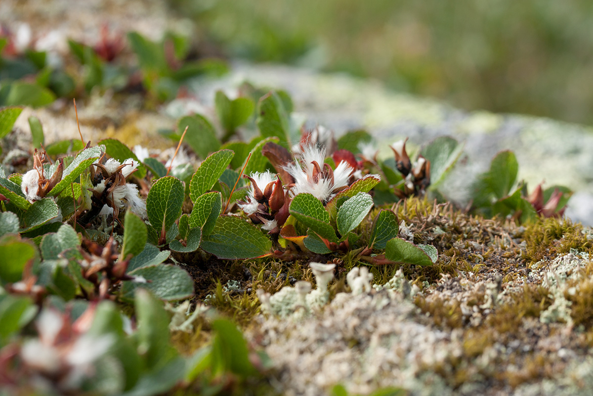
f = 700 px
Which is the closer of the two, the white fluffy fibre at (321, 182) or the brown seed capsule at (401, 157)?
The white fluffy fibre is closer to the camera.
closest to cam between the thin stem at (235, 183) and the green leaf at (151, 327)?
That would be the green leaf.
Give me the depth of the oval green leaf at (160, 282). Report lengths in centimetres.
It's about 11.6 centimetres away.
Is the spot at pixel (375, 255) in front of the spot at pixel (20, 264), as seen from the camera? Return a boolean.
false
